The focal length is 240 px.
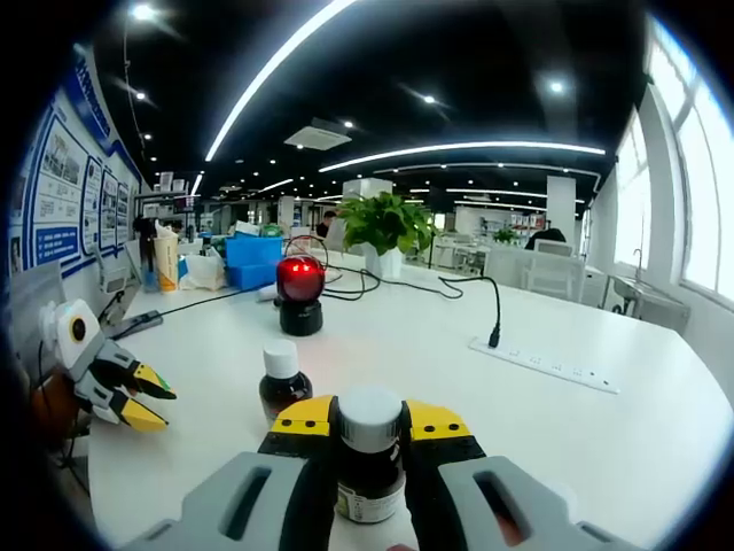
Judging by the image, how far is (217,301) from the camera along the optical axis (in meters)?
0.53

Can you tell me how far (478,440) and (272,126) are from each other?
15.687 feet

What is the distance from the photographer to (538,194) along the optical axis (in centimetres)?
435.6

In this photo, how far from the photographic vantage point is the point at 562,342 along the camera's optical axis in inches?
15.43

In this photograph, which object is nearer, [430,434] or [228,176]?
[430,434]

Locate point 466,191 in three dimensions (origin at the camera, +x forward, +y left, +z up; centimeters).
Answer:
(504.7, -202.0, 210.7)

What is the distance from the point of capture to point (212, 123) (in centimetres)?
278.1

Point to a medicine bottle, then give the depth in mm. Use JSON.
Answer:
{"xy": [368, 459], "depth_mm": 87}

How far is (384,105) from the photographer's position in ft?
9.22

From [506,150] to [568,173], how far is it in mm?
1521

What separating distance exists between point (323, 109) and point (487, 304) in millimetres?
3757

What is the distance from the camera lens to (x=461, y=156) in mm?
4248

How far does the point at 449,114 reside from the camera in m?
2.81

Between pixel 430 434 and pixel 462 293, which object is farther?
pixel 462 293

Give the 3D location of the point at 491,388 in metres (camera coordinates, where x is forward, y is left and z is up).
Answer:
(0.278, -0.151, -0.141)

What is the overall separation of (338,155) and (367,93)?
7.530ft

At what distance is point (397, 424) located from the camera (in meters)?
0.09

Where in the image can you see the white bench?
[596, 436]
